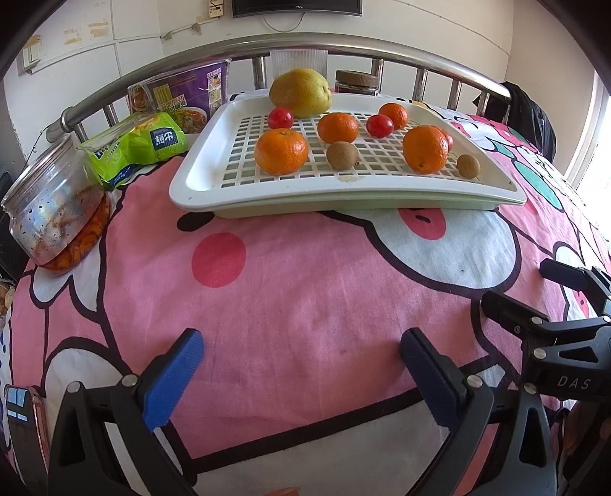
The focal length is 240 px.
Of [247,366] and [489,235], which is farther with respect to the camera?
[489,235]

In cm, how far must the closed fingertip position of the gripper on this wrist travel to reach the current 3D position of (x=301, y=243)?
5.1

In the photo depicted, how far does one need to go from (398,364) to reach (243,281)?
0.095m

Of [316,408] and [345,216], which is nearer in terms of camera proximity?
[316,408]

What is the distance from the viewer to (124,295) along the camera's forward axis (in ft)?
0.397

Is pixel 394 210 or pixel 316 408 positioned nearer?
pixel 316 408

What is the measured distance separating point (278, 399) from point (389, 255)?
10.7 centimetres

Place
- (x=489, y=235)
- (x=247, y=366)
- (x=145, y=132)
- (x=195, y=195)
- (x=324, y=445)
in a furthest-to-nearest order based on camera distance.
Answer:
(x=145, y=132) > (x=489, y=235) > (x=195, y=195) > (x=247, y=366) > (x=324, y=445)

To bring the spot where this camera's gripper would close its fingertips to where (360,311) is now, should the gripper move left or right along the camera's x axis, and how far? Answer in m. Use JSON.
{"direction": "right", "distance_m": 0.031}

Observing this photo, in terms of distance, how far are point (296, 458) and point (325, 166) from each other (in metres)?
0.199

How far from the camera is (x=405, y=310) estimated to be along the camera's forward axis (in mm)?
121

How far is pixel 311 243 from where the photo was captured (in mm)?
149

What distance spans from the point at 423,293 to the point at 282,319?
0.083 meters

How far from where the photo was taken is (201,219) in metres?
0.162

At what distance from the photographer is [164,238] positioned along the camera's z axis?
0.499 ft

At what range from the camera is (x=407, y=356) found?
98mm

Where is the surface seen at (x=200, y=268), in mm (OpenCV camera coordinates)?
(-63, 3, 137)

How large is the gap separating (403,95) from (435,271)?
599mm

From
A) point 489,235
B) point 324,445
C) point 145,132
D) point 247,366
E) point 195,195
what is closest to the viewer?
point 324,445

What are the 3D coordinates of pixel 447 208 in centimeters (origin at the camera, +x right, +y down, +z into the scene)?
(12.8, -4.8, 17.4)

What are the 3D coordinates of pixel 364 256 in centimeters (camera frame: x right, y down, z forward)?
(3.9, -0.4, 14.3)

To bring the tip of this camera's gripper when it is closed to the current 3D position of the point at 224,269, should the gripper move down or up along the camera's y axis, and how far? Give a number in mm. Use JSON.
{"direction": "up", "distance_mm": 31}

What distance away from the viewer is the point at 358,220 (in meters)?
0.162

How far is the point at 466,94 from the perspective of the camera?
49.7 cm

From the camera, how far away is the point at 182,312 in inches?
4.66

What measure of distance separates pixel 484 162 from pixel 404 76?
463 mm

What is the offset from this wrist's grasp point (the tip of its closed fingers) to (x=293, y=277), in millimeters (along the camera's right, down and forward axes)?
(-5, -27, 3)
